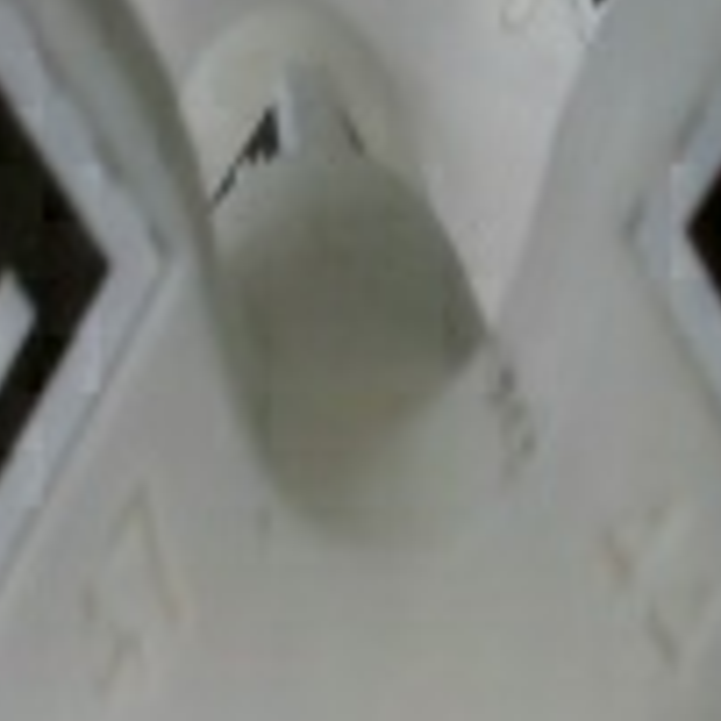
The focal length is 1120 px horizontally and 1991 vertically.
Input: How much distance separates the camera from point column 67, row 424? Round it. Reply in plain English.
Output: The depth is 7 cm.
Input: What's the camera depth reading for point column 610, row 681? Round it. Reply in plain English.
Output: The camera is 8 cm from point column 610, row 681.
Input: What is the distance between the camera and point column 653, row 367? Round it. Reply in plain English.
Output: Point column 653, row 367 sits about 8 cm away.
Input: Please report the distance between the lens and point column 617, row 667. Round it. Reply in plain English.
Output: Close to 8 cm.
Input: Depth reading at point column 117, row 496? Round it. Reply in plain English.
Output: I'd say 8 cm.
